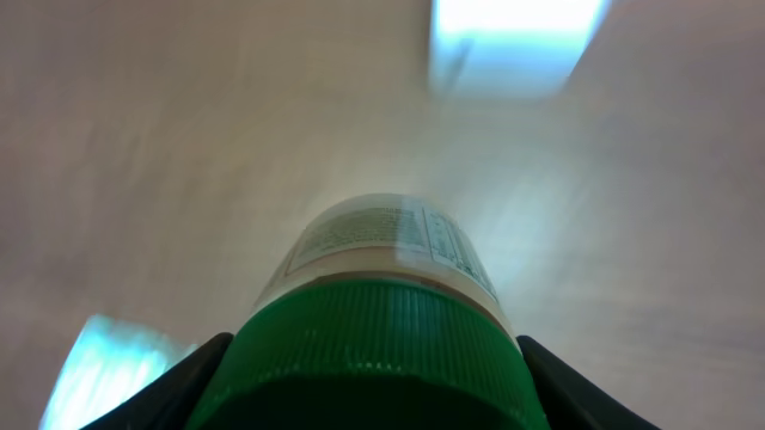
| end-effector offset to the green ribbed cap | 0.1 inches to the left / 1.0 inches up / 1.0 inches back |
